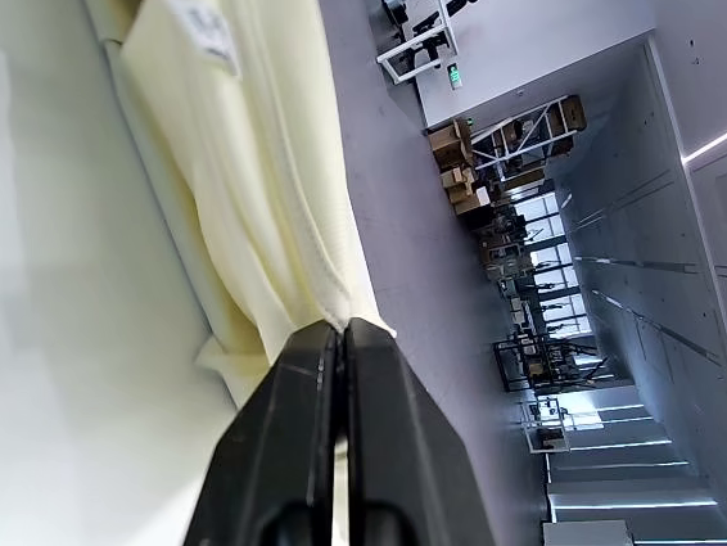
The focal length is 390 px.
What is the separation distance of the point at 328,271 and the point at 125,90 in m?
0.145

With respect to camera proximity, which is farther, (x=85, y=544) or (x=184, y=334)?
(x=184, y=334)

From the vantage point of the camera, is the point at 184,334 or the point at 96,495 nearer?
the point at 96,495

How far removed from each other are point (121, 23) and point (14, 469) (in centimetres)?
17.9

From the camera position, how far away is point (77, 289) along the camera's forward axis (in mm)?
134

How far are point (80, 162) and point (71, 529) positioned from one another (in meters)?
0.128

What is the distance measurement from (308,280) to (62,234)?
0.102m

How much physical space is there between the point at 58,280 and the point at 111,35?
0.113 m

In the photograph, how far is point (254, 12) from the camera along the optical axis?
0.111 m

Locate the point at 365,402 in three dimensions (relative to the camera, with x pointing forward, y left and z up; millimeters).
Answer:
(62, 0, -21)

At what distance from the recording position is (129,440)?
13.3cm

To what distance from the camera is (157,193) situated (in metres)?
0.175

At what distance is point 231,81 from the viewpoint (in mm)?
109

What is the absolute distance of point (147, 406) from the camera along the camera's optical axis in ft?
0.469

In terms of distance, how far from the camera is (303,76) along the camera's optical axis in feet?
0.362

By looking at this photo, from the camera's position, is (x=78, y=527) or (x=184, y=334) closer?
(x=78, y=527)

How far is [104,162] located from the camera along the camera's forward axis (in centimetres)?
15.8

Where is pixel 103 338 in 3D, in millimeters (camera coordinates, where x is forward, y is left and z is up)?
(136, 95, -24)

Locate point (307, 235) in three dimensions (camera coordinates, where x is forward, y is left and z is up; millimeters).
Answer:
(97, 14, 9)

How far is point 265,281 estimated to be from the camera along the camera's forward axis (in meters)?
0.106

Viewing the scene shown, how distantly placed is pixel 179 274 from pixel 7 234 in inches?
2.50
